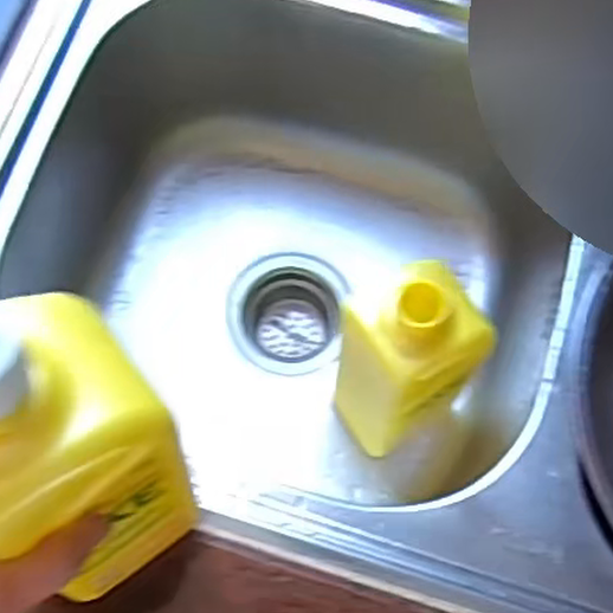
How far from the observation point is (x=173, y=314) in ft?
2.618

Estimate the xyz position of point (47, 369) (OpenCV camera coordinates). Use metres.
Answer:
(-0.084, 0.021, 0.276)

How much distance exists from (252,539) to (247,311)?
0.310 meters

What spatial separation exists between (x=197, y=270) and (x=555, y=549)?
421 millimetres

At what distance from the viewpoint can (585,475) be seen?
521mm

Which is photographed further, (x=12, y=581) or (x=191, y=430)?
(x=191, y=430)

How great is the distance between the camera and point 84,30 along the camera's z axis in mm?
606

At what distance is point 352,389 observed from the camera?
0.704m

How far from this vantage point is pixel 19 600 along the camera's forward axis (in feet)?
0.985

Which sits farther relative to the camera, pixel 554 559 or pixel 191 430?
pixel 191 430

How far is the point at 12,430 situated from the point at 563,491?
1.191ft

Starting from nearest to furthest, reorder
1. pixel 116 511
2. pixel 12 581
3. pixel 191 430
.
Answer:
pixel 12 581 → pixel 116 511 → pixel 191 430

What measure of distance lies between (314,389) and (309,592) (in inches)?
13.46

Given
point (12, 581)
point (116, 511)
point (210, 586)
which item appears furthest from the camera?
point (210, 586)

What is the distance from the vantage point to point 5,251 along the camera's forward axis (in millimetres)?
563

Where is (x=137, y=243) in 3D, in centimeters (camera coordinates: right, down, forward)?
(-15.0, -5.6, 76.5)

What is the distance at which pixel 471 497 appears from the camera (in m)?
0.518

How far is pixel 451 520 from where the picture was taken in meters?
0.507

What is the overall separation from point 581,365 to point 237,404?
1.204 ft

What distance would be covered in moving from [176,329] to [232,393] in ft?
0.264

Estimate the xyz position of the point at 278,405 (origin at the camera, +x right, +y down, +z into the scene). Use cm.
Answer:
(-2.6, 9.4, 80.9)

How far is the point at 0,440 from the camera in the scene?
265 mm

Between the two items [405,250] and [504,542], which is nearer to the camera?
[504,542]
